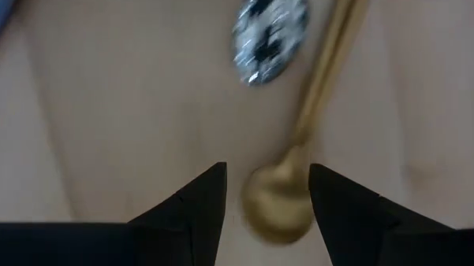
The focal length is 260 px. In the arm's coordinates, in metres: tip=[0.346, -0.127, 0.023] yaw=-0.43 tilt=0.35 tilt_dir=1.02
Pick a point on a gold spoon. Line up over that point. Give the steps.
Gold spoon: at (275, 194)
Going straight down, the gripper lands at: (266, 170)
Offset right in the image ~ 0.004 m
Offset up in the image ~ -0.011 m
Image right, in the arm's axes = (cos(yaw), sin(yaw)) = (cos(-0.43), sin(-0.43)) = (0.909, -0.417)
Image up, in the arm's axes = (-sin(yaw), cos(yaw)) = (0.417, 0.909)
Move = offset right * image right + offset up * image up = 0.004 * (0.909, -0.417) + (-0.011) * (0.417, 0.909) = (-0.001, -0.012) m
New position = tip + move = (0.346, -0.127) + (-0.001, -0.012) = (0.345, -0.139) m
Length of the move = sqrt((-0.001)**2 + (-0.012)**2) = 0.012 m
Lined up to begin with (within 0.02 m)? 0.012 < 0.02, so yes
